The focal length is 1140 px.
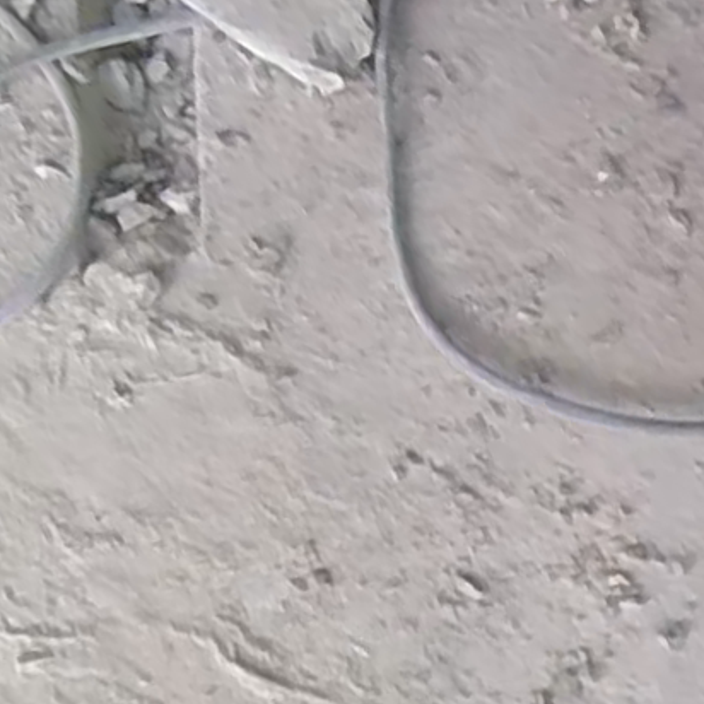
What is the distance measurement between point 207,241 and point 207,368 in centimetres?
6.1

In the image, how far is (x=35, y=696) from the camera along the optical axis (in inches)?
17.85

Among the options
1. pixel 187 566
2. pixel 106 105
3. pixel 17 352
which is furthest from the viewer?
pixel 106 105

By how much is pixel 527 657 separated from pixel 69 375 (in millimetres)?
225

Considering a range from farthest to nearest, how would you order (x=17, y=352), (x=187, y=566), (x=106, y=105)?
(x=106, y=105)
(x=17, y=352)
(x=187, y=566)

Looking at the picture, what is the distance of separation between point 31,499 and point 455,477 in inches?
6.82

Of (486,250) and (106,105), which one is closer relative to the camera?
(486,250)

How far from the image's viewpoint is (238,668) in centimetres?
44.4

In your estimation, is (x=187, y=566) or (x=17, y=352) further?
(x=17, y=352)

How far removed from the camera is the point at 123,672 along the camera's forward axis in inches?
17.76

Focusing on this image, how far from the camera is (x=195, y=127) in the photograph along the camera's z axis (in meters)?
0.560

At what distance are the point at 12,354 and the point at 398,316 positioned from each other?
0.551 feet

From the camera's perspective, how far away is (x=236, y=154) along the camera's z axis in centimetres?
53.1

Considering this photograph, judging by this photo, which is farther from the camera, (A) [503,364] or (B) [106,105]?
(B) [106,105]

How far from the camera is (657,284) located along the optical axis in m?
0.474

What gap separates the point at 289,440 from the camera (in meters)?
0.474

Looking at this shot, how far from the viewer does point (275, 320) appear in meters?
0.495

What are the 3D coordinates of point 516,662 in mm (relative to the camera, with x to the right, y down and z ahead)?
(62, 117, 430)

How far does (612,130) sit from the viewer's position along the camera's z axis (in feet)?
1.657

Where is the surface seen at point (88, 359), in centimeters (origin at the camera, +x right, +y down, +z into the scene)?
(-11.2, 0.3, 50.2)

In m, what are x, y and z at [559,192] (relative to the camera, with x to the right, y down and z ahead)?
(0.092, -0.071, 0.499)

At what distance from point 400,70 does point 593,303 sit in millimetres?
146

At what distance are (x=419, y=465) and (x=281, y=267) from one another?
0.109 meters
